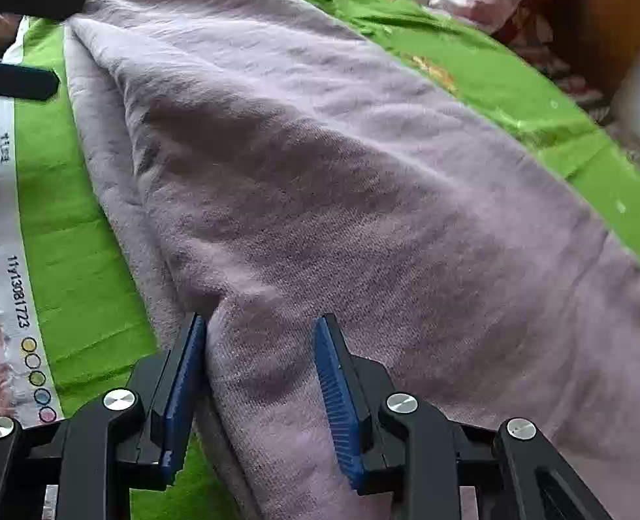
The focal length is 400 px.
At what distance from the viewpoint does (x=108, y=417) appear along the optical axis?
0.065 m

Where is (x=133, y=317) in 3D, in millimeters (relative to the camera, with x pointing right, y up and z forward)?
(-62, -20, 125)

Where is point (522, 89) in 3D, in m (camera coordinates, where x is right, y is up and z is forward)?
(0.218, 0.169, 0.354)

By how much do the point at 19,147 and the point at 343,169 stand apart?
0.499 feet

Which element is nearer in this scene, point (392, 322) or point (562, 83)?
point (392, 322)

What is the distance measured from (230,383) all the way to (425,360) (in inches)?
2.40

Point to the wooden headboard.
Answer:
(608, 11)

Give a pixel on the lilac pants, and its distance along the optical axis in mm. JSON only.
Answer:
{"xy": [353, 161], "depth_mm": 148}

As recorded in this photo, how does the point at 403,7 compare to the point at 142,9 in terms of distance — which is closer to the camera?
the point at 142,9

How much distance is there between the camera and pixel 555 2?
1.102 meters

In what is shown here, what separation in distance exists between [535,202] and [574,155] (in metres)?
0.168

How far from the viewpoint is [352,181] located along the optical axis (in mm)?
145

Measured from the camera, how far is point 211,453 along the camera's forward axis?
0.099m

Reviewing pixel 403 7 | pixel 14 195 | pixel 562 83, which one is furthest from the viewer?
pixel 562 83

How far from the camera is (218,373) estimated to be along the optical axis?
102 millimetres

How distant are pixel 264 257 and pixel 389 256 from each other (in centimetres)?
4.2

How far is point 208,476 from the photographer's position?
10.7cm

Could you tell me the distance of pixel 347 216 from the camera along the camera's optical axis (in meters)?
0.139

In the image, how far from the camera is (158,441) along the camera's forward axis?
0.220 feet
